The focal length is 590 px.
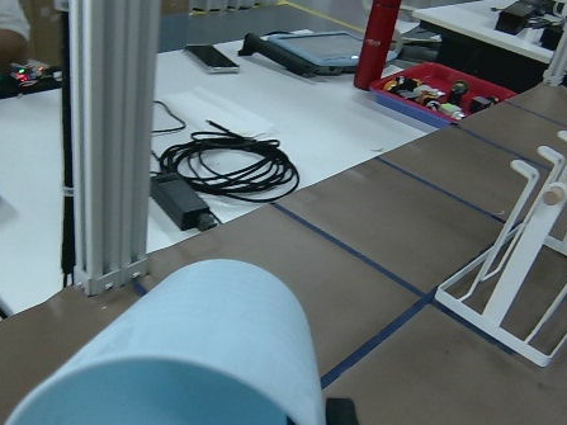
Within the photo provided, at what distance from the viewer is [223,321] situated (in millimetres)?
141

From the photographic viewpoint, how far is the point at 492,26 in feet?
7.07

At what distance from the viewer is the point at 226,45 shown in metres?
1.52

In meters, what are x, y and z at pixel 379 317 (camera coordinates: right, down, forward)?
(0.100, 0.110, 0.610)

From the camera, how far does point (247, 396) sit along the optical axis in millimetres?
192

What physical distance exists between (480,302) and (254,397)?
0.51 meters

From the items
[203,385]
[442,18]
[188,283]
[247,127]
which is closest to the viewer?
[188,283]

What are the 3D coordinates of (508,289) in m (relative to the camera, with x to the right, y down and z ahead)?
(0.222, 0.077, 0.582)

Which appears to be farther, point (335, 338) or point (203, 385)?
point (335, 338)

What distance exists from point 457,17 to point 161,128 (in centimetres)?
155.4

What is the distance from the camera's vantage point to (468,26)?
211.1 cm

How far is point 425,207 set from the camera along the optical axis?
818 mm

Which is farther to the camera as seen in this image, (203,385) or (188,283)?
(203,385)

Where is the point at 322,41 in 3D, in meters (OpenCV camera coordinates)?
(0.104, -0.451, 1.559)

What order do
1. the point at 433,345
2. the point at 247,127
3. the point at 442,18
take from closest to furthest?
the point at 433,345 < the point at 247,127 < the point at 442,18

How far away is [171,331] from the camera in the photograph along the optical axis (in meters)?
0.13

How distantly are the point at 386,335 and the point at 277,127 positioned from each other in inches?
24.93

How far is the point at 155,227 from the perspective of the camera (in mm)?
809

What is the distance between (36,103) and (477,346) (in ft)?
2.85

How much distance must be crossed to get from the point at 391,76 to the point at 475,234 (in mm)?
689

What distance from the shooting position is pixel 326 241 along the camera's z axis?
0.71m

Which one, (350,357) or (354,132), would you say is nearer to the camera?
(350,357)

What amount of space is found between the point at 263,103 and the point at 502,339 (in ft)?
2.52
